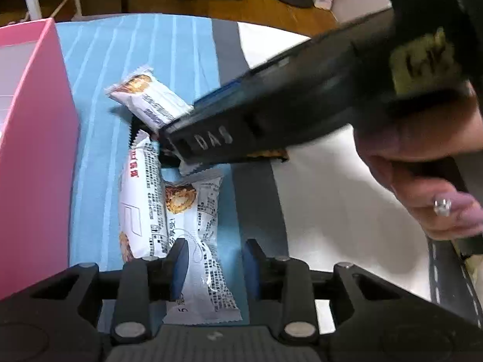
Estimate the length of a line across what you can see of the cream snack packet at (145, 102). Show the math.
Physical size: about 3.0 cm
Edge pixels: (134, 114), (163, 84)
Size in pixels = sqrt((163 - 134)^2 + (114 - 84)^2) = 42 px
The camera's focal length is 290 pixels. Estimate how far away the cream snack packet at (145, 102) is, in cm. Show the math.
Depth = focal length * physical size / size in pixels = 290 * 3.0 / 42 = 20.7 cm
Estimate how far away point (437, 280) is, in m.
0.177
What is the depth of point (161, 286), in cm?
9.3
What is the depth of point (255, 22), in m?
1.118
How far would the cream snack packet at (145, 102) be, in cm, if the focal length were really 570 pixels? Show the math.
Depth = focal length * physical size / size in pixels = 570 * 3.0 / 42 = 40.7 cm
